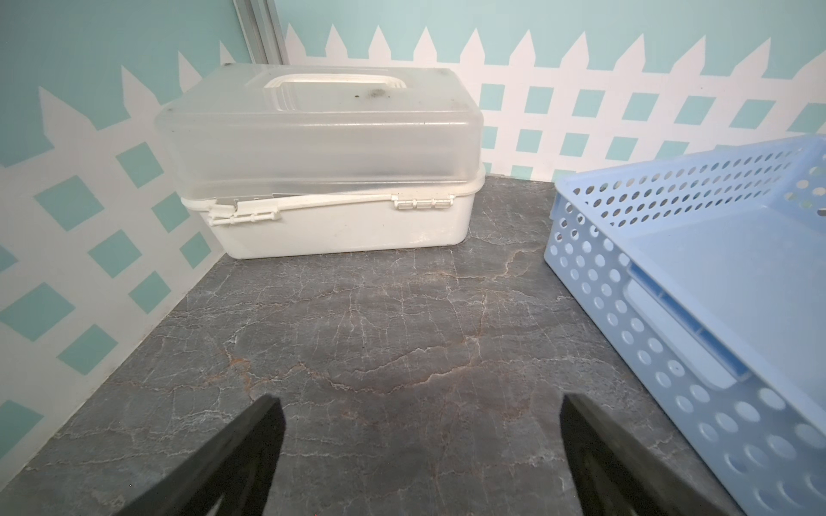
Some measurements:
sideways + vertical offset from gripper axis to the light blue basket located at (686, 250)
Right: 28.4 centimeters, down: 4.8 centimeters.
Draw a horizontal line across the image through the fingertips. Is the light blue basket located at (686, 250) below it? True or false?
False.
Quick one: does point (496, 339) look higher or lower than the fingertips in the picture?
Higher.
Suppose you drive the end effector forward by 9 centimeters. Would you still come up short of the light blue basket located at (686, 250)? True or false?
True.
